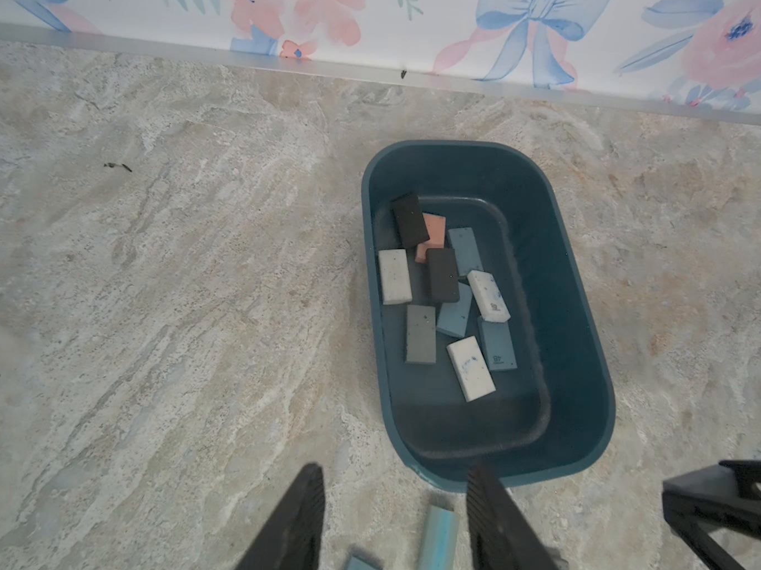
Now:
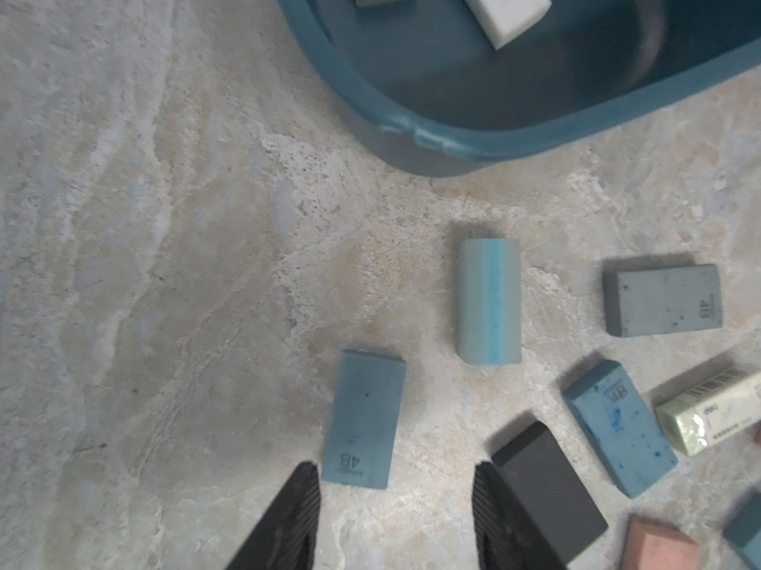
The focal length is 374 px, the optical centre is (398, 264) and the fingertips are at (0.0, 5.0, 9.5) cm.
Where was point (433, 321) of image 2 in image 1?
[405, 550]
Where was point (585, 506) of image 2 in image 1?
out of view
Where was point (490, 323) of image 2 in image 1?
[436, 562]
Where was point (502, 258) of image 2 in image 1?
[449, 523]
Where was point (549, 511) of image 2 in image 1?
out of view
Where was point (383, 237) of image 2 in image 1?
[389, 488]
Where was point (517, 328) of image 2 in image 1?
out of view
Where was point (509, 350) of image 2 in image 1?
out of view
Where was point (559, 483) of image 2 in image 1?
out of view
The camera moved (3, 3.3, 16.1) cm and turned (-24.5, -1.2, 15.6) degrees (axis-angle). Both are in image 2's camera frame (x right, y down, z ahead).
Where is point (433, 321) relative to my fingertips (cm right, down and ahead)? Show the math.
Same point in image 1: (405, 550)
Lens distortion: small, but non-square pixels can throw off triangulation
Estimated depth ≈ 14.9 cm
Right of the camera ≈ 1.4 cm
Down from the camera ≈ 2.1 cm
From the fingertips = (right, down, depth) - fingertips = (1.4, 2.1, 14.9) - (0.0, 5.0, 9.5) = (1.4, -2.9, 5.4) cm
Would the fingertips close on that exact spot? no
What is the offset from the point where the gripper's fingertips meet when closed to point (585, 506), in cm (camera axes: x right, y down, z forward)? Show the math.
Same point in image 1: out of view, so can't triangulate
Estimated depth ≈ 14.3 cm
Right of the camera ≈ 7.2 cm
Down from the camera ≈ 8.7 cm
From the fingertips = (right, down, depth) - fingertips = (7.2, 8.7, 14.3) - (0.0, 5.0, 9.5) = (7.2, 3.7, 4.8) cm
Would the fingertips close on that exact spot? no
